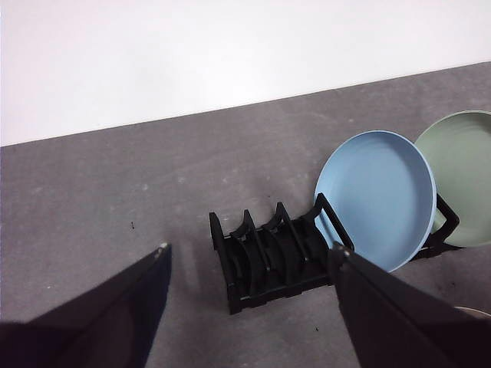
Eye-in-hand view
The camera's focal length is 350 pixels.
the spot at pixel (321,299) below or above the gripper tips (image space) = below
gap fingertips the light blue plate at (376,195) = 40.2 cm
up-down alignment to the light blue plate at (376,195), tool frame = down: 11.6 cm
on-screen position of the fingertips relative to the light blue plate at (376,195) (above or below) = below
